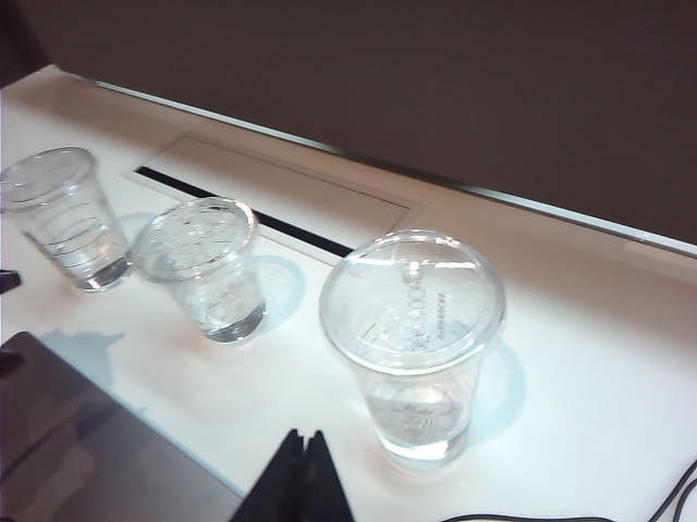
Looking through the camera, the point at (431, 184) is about 55.6cm away.
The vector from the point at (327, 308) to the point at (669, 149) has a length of 29.2cm.
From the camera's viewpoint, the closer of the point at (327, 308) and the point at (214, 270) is the point at (327, 308).
